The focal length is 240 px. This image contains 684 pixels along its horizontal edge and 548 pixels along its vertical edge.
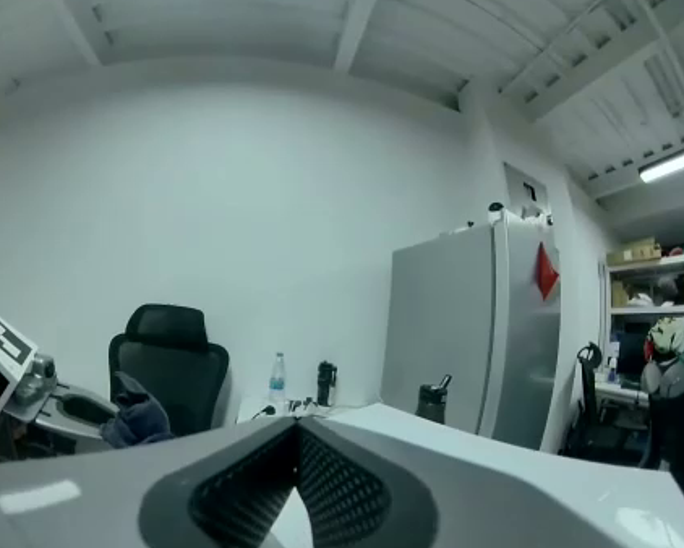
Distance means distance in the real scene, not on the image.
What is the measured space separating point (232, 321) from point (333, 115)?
1.246 m

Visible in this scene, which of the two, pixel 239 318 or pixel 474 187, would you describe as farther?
pixel 474 187

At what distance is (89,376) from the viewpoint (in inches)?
28.92

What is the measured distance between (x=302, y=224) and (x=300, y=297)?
13.74 inches

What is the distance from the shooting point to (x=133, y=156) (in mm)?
949

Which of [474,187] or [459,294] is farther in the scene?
[474,187]

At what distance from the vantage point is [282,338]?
3.431 ft

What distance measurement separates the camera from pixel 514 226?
69.1cm

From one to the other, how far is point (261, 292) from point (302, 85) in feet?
4.132

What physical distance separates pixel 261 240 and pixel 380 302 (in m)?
0.640

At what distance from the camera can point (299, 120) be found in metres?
1.235

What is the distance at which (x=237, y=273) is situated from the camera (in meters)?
1.029

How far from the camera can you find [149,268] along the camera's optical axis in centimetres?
91.2

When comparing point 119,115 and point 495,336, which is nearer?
point 495,336

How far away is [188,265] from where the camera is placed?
0.970m

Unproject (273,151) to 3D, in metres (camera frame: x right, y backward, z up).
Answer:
(-0.336, -1.165, 0.636)

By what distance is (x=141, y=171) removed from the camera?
0.955m

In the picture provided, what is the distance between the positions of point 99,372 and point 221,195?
105.4 cm

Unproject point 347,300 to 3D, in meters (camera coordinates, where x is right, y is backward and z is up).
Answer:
(0.028, -1.159, -0.126)

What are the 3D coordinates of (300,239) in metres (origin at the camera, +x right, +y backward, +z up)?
(-0.192, -1.137, 0.166)

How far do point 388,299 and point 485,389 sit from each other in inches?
25.74

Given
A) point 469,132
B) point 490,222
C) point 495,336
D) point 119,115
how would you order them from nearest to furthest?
point 495,336
point 490,222
point 119,115
point 469,132

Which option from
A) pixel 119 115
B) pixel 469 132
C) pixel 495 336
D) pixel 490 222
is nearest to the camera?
pixel 495 336
